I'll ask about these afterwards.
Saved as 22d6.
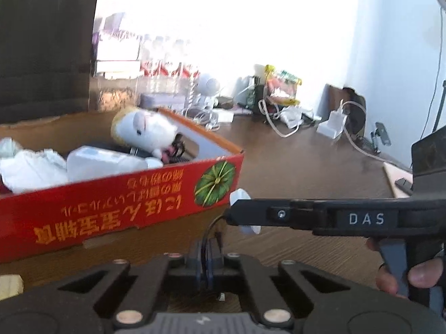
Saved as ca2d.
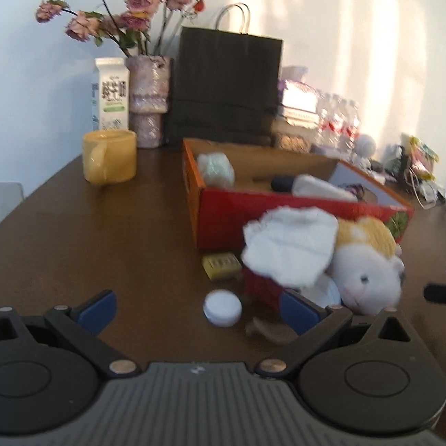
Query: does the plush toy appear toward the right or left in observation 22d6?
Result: left
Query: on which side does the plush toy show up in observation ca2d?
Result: right
